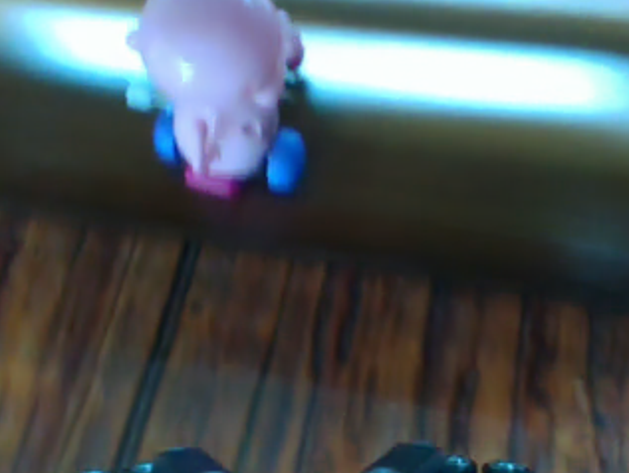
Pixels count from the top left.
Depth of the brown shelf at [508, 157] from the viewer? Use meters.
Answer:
0.363 meters
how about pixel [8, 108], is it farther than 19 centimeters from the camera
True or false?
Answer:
true
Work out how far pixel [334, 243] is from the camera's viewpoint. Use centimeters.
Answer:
36.3 centimeters
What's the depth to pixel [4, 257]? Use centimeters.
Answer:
37.4 centimeters
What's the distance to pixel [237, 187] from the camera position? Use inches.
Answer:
14.0 inches
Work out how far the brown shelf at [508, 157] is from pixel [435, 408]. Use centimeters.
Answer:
10.4 centimeters
